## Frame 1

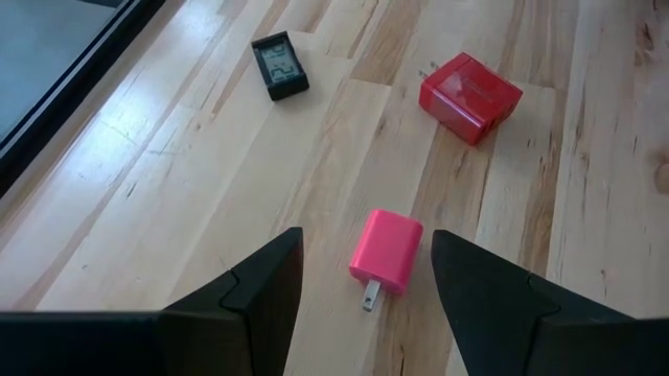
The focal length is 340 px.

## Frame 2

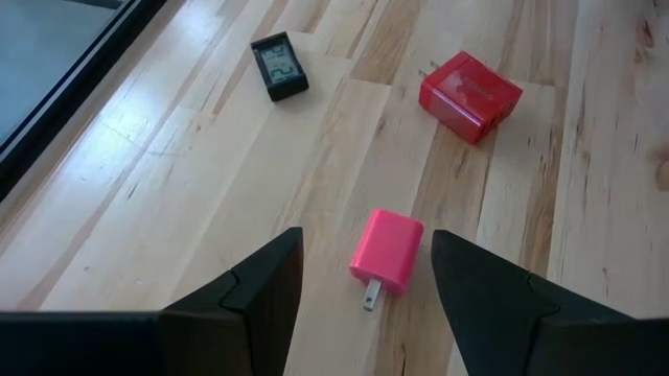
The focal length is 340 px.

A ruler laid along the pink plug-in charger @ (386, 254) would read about 5.7 cm.
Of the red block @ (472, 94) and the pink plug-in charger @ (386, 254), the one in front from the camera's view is the pink plug-in charger.
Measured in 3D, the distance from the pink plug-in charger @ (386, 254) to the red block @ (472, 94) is 13.4 cm.
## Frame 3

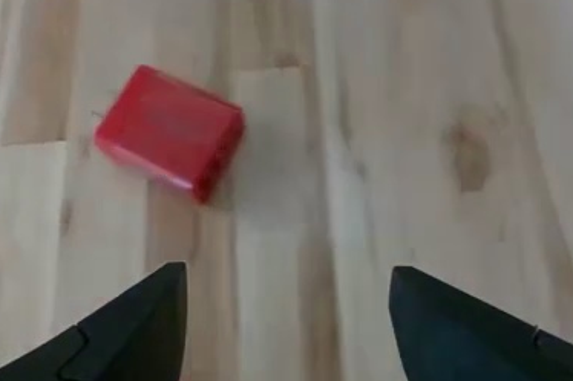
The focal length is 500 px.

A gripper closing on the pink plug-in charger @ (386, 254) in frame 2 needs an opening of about 3.3 cm.
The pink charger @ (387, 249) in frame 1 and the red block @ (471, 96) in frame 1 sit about 13.0 cm from each other.
